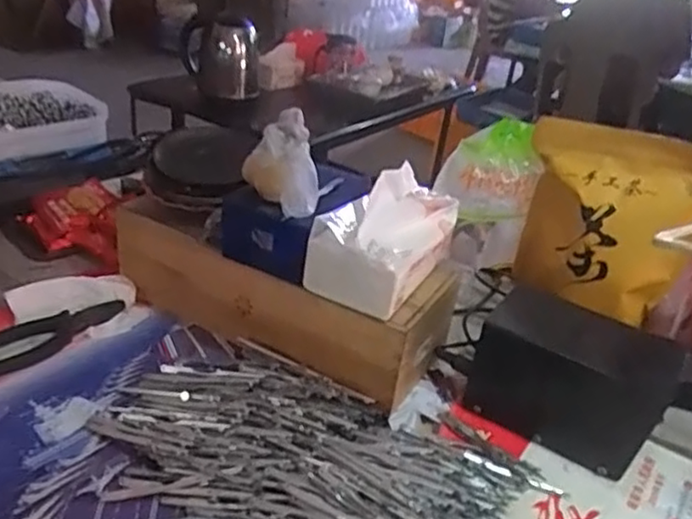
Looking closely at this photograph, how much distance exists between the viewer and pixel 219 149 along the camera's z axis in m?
0.759

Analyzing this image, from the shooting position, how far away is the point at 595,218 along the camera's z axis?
0.768 meters

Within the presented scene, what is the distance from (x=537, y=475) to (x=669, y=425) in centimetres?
16.5

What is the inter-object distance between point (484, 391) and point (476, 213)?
0.319m

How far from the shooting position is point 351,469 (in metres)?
0.503

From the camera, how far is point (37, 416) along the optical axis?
0.566m

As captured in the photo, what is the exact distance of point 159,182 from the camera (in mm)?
696

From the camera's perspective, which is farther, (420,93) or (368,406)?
(420,93)

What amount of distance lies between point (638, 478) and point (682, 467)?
5.0cm

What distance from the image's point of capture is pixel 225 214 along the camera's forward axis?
25.88 inches

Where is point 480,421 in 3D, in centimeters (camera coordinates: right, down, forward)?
(12.5, 15.1, 61.8)

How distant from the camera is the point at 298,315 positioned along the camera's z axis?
616mm

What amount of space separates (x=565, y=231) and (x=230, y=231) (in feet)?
1.343

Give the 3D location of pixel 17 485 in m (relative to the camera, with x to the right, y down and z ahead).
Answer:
(-0.247, 0.170, 0.498)

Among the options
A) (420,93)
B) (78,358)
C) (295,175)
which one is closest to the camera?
(295,175)

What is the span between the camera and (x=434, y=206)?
61.7 cm

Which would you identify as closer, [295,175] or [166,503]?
[166,503]

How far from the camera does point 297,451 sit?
530mm

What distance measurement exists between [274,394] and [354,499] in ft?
0.457

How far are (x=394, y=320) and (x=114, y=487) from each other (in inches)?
10.17

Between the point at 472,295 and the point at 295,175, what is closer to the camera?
the point at 295,175

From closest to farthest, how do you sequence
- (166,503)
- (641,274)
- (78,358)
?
(166,503) → (78,358) → (641,274)

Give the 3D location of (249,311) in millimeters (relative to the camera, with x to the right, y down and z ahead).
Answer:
(-94, 51, 649)
